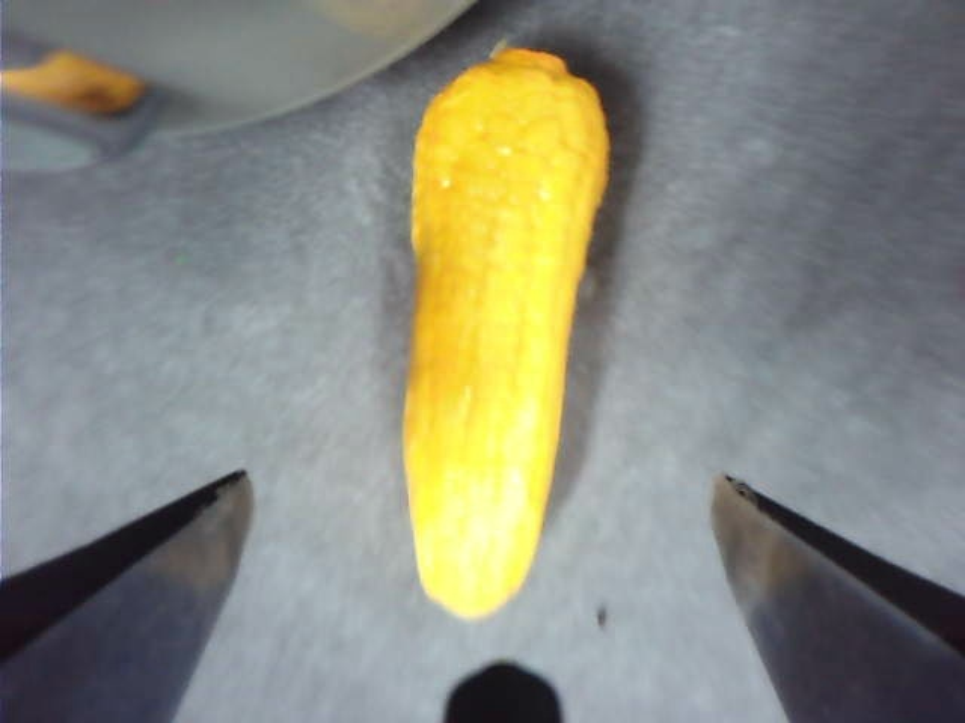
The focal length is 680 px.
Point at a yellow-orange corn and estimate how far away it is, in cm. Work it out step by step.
Location: (496, 324)
Opposite edges: (484, 616), (518, 49)
Span in pixels = √((518 - 484)² + (616 - 49)²) = 568 px
True span ≈ 13.0 cm
Distance = focal length · true span / span in pixels = 680 · 13.0 / 568 = 15.6 cm
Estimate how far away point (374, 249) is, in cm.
18.4
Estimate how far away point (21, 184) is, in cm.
19.0
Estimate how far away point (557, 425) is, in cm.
16.0
